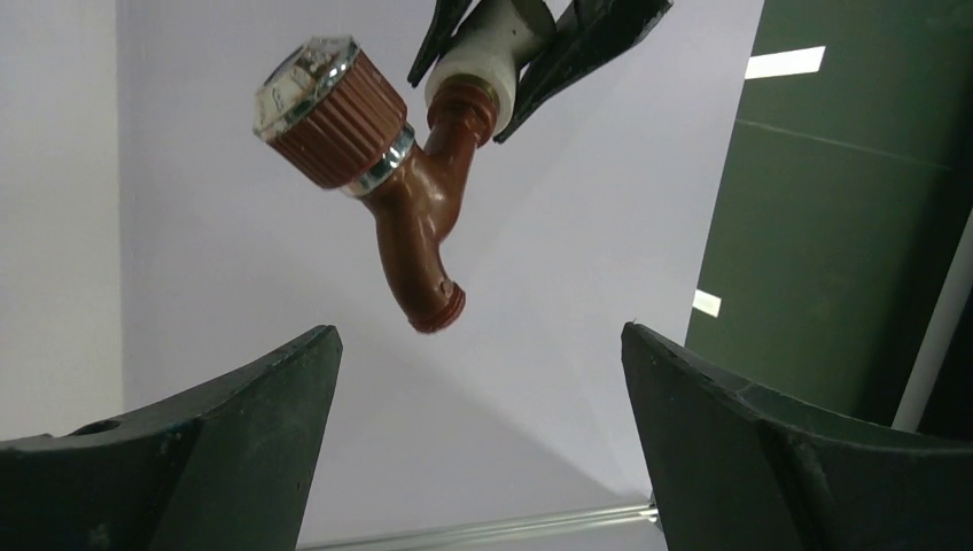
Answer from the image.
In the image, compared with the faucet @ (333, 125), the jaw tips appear lower.
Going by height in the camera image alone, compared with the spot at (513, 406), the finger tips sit higher.
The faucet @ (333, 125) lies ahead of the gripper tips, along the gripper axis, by 30 millimeters.
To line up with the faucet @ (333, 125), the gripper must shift left.
